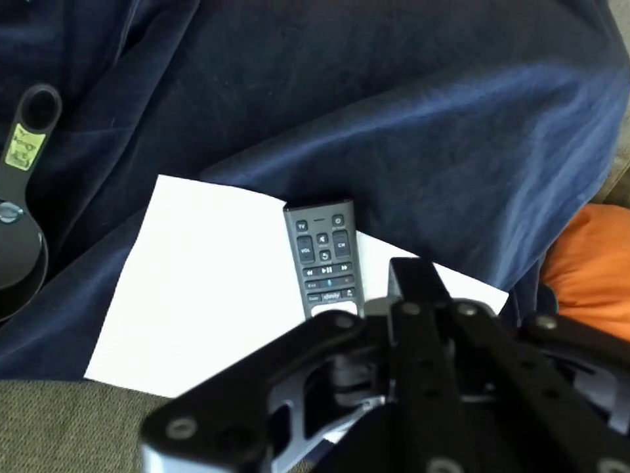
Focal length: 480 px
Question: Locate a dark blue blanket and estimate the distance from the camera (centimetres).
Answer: [390, 131], 36.2 cm

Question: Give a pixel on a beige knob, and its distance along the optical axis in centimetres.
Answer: I can't spot any beige knob.

